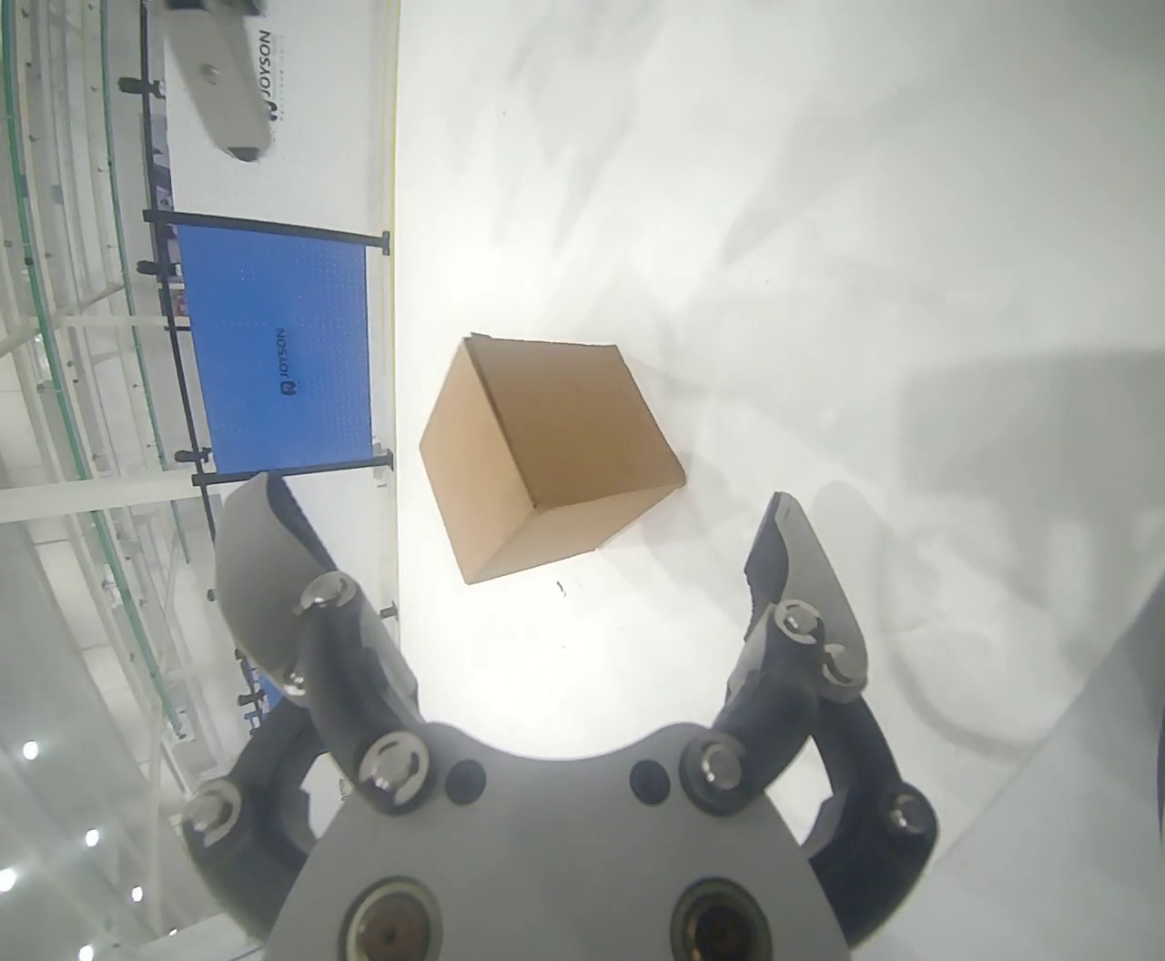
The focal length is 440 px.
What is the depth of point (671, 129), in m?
0.176
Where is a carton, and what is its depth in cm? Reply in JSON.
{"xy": [546, 456], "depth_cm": 15.8}
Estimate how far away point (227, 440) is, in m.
2.590
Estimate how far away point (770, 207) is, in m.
0.147
